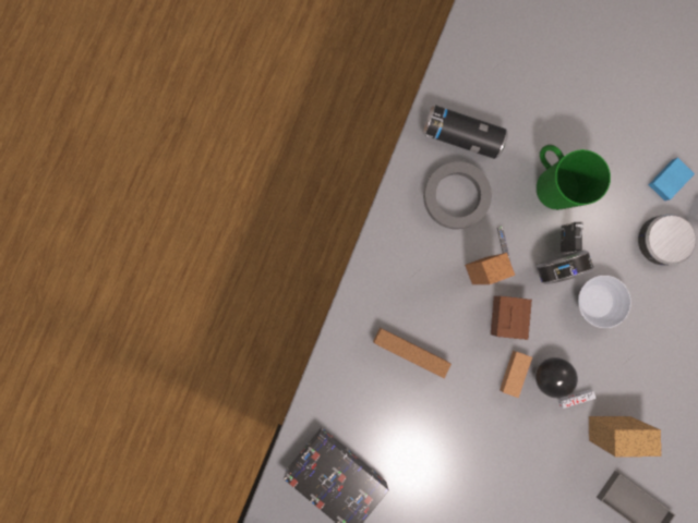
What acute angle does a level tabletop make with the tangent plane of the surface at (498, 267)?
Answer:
0 degrees
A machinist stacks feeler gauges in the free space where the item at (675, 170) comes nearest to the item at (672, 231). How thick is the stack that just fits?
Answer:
0.026 m
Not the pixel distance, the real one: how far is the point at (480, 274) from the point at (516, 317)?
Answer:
0.106 m
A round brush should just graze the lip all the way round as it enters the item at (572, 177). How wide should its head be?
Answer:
0.082 m
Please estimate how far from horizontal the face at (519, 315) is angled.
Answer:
0 degrees
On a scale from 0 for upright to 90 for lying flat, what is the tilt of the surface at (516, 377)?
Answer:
90 degrees
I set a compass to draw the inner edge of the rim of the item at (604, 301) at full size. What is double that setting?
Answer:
0.084 m
